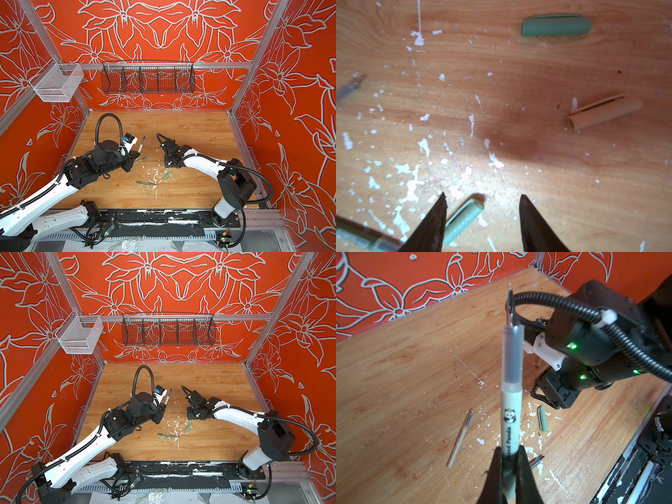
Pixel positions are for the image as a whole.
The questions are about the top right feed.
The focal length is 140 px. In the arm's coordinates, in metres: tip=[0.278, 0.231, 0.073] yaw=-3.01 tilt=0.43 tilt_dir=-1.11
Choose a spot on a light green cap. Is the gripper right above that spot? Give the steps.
Light green cap: at (463, 220)
Spot straight below the gripper: (490, 169)
Error right in the picture ~ -0.028 m
Error up in the picture ~ -0.051 m
Picture right, in the arm's axes = (cos(yaw), sin(yaw)) = (cos(-3.01), sin(-3.01)) = (-0.991, -0.131)
Picture up, in the arm's axes = (-sin(yaw), cos(yaw)) = (0.131, -0.991)
Move = error right * picture right + error up * picture up = -0.028 * (-0.991, -0.131) + (-0.051) * (0.131, -0.991) = (0.021, 0.054) m
Goal = tip + move = (0.278, 0.231) + (0.021, 0.054) = (0.299, 0.285) m
Distance to move = sqrt(0.021**2 + 0.054**2) = 0.058 m
Lined up (within 0.02 m)? 0.058 >= 0.02, so no
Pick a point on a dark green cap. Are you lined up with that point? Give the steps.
Dark green cap: at (556, 25)
Spot straight below the gripper: (490, 169)
Error right in the picture ~ 0.060 m
Error up in the picture ~ 0.128 m
Picture right, in the arm's axes = (cos(yaw), sin(yaw)) = (cos(-3.01), sin(-3.01)) = (-0.991, -0.131)
Picture up, in the arm's axes = (-sin(yaw), cos(yaw)) = (0.131, -0.991)
Move = error right * picture right + error up * picture up = 0.060 * (-0.991, -0.131) + 0.128 * (0.131, -0.991) = (-0.043, -0.135) m
Goal = tip + move = (0.278, 0.231) + (-0.043, -0.135) = (0.235, 0.096) m
Distance to move = sqrt((-0.043)**2 + (-0.135)**2) = 0.142 m
Lined up (within 0.02 m)? 0.142 >= 0.02, so no
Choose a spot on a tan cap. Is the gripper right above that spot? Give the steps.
Tan cap: at (604, 112)
Spot straight below the gripper: (490, 169)
Error right in the picture ~ 0.104 m
Error up in the picture ~ 0.056 m
Picture right, in the arm's axes = (cos(yaw), sin(yaw)) = (cos(-3.01), sin(-3.01)) = (-0.991, -0.131)
Picture up, in the arm's axes = (-sin(yaw), cos(yaw)) = (0.131, -0.991)
Move = error right * picture right + error up * picture up = 0.104 * (-0.991, -0.131) + 0.056 * (0.131, -0.991) = (-0.096, -0.069) m
Goal = tip + move = (0.278, 0.231) + (-0.096, -0.069) = (0.182, 0.162) m
Distance to move = sqrt((-0.096)**2 + (-0.069)**2) = 0.118 m
Lined up (within 0.02 m)? 0.118 >= 0.02, so no
